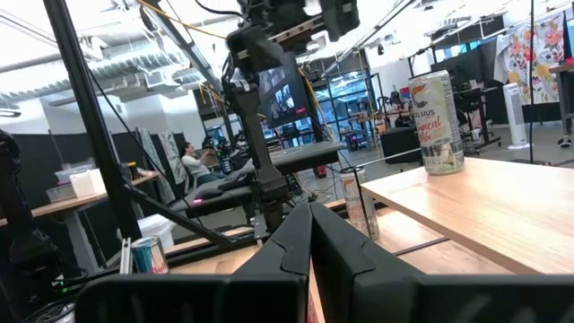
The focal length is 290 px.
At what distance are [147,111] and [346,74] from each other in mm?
3471

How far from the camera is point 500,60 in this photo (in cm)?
478.6

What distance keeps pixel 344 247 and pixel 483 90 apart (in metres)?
5.620

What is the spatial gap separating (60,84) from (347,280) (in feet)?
15.774

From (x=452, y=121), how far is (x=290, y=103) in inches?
38.54

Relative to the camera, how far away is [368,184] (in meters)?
0.491

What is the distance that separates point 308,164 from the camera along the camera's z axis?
4.188 ft

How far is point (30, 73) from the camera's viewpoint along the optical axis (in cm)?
367.8

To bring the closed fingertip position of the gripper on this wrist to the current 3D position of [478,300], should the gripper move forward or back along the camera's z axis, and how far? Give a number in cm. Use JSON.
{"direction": "back", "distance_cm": 7.3}

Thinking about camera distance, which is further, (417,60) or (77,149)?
(417,60)

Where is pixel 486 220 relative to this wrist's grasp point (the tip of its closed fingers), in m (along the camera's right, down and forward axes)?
(0.176, 0.034, 0.158)

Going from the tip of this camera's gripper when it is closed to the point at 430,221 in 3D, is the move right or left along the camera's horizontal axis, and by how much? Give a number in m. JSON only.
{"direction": "right", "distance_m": 0.139}

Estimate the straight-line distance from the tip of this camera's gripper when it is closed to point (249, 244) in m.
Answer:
0.723

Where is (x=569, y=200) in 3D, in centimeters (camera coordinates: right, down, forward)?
(26.0, 3.4, 26.3)

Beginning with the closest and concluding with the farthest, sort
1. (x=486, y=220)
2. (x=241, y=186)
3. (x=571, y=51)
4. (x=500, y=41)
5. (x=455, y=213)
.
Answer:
(x=486, y=220)
(x=455, y=213)
(x=241, y=186)
(x=571, y=51)
(x=500, y=41)

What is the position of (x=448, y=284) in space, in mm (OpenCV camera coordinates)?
(20, 15, 35)

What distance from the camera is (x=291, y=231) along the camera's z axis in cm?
8.0

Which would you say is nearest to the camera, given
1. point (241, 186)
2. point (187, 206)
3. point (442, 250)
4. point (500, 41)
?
point (442, 250)

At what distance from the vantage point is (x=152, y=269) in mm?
523

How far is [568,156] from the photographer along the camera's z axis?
10.318ft

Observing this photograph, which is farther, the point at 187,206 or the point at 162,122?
the point at 162,122

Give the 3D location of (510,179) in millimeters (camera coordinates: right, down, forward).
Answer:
(274, 20, 349)

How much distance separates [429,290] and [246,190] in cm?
129.6

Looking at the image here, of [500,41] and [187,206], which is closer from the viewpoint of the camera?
[187,206]

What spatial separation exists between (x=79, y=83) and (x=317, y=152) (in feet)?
2.929

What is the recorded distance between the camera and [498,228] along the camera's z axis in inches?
9.74

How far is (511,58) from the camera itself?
184.50 inches
